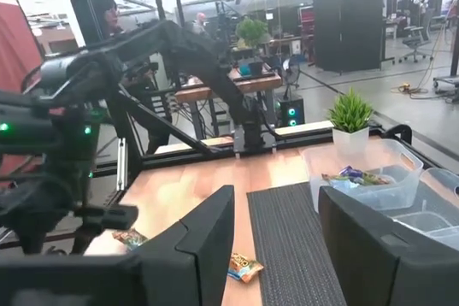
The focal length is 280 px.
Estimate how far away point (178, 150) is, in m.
0.86
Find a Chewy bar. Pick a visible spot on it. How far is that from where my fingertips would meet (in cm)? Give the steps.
Where the fingertips would meet: pixel (280, 198), depth ≈ 10.9 cm
Chewy bar: pixel (245, 267), depth ≈ 40.4 cm
Ahead = object depth − fingertip depth = 40.4 − 10.9 = 29.5 cm
Right of the fingertips ≈ -2.2 cm
Down from the fingertips ≈ 15.2 cm
Straight-line distance = √(ahead² + right² + down²) = √(29.5² + (-2.2)² + 15.2²) = 33.3 cm
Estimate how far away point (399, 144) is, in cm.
63.0
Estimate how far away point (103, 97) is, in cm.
35.0
